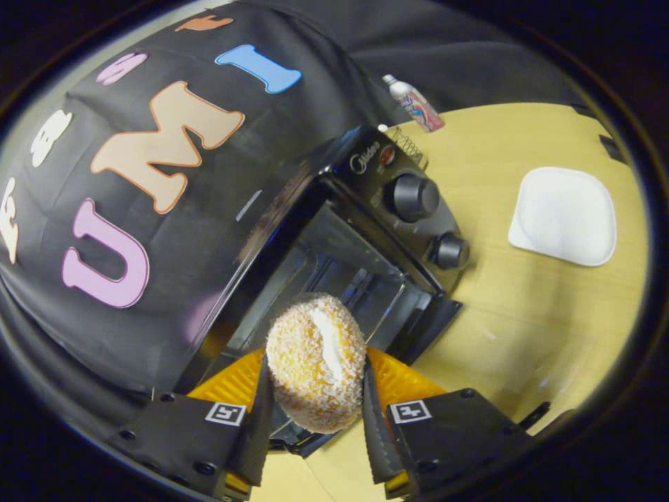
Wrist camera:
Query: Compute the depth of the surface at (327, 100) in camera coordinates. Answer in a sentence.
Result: From the viewpoint of this photo, the surface at (327, 100) is 22.9 inches away.
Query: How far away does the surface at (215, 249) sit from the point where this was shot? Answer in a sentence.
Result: The surface at (215, 249) lies at roughly 20.8 inches from the camera.
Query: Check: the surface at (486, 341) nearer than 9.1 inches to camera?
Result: Yes.
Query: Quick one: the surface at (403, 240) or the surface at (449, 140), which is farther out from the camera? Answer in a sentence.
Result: Comparing how far the surface at (449, 140) and the surface at (403, 240) are from the camera, the farther is the surface at (449, 140).
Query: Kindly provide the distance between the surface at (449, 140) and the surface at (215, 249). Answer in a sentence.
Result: The distance separating the surface at (449, 140) and the surface at (215, 249) is roughly 24.1 inches.
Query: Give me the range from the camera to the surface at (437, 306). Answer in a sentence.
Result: The camera is separated from the surface at (437, 306) by 7.5 inches.
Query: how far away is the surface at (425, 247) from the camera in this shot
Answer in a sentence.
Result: The surface at (425, 247) is at a depth of 6.6 inches.
